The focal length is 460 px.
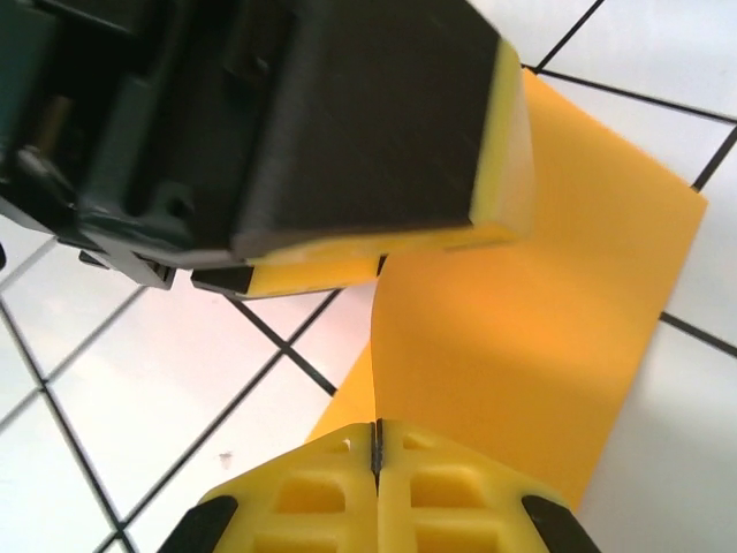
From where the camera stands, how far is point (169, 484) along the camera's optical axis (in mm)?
191

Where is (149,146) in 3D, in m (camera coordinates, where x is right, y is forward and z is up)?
(-0.031, 0.064, 0.019)

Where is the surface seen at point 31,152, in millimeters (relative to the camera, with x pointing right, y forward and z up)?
(-42, 56, 16)

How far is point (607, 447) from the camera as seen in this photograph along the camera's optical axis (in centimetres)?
15.1

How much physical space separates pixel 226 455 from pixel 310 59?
0.170 m

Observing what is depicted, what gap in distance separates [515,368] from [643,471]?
5.0cm

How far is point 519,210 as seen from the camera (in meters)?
0.090

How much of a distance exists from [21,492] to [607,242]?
0.284m

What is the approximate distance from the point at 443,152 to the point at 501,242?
3.0 centimetres

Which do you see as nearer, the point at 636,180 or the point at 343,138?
the point at 343,138

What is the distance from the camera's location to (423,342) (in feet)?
0.553

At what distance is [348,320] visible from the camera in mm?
205

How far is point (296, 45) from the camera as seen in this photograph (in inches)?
2.68

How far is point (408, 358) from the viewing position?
167 mm

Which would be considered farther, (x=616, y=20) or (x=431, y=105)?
(x=616, y=20)

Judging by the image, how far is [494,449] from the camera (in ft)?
0.513

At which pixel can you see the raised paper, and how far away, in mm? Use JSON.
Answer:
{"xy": [518, 334], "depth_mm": 171}

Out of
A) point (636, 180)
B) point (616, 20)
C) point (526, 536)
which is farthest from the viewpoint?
point (616, 20)
